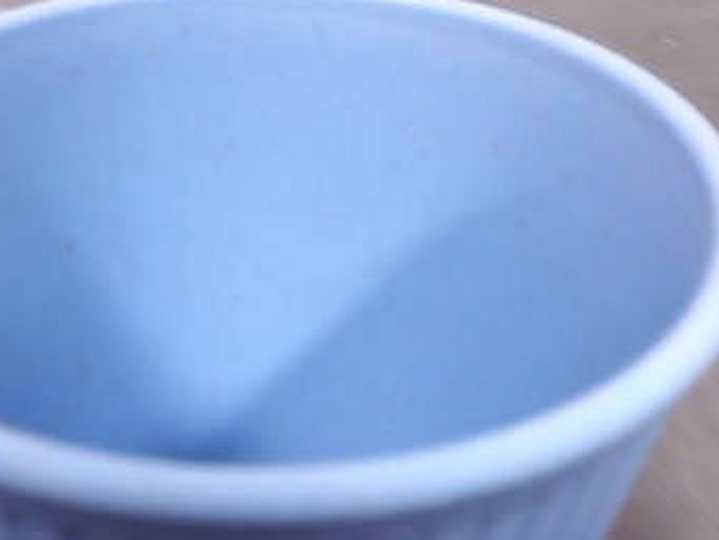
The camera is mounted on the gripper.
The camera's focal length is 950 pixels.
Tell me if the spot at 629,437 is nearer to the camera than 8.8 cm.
yes
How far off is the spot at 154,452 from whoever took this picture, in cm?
12.4 cm
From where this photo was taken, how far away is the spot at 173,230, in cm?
11.4 cm
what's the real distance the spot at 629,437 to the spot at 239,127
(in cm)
6.5 cm
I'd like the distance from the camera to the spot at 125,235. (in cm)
11.2 cm
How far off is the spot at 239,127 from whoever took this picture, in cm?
11.1 cm
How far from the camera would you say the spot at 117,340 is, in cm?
11.6 cm
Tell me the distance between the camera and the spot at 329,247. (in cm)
11.7 cm
